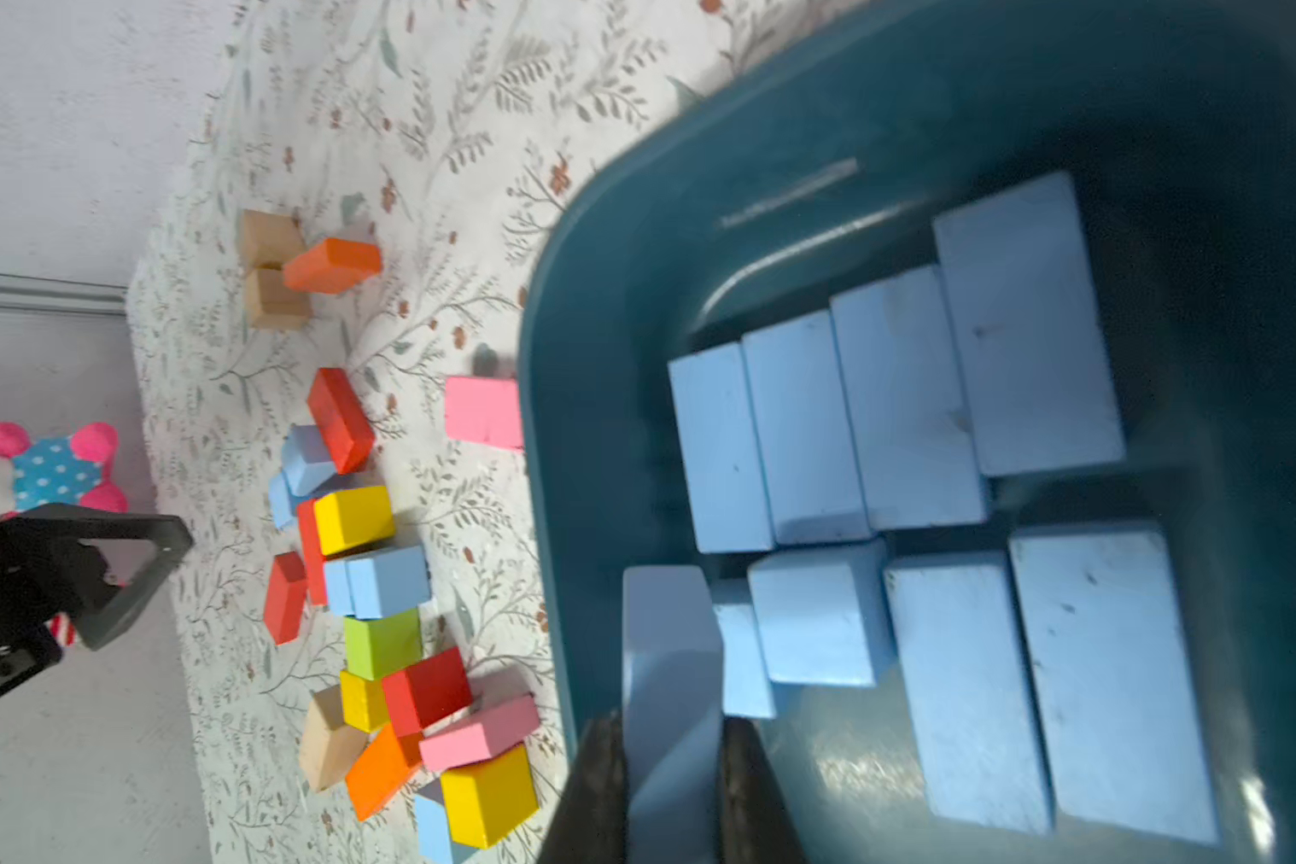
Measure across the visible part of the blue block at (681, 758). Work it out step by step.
Real size ≈ 1.4 cm
Opposite edges: (625, 758), (719, 758)
Size in the image = 719 − 625 = 94 px
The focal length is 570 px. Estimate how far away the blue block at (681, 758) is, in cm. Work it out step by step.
Distance = focal length × real size / size in the image = 570 × 1.4 / 94 = 8.5 cm
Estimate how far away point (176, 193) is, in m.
0.56
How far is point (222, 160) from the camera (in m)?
0.48
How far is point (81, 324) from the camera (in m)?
0.73
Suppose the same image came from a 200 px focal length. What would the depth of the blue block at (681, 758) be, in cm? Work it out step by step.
Distance = focal length × real size / size in the image = 200 × 1.4 / 94 = 3.0 cm
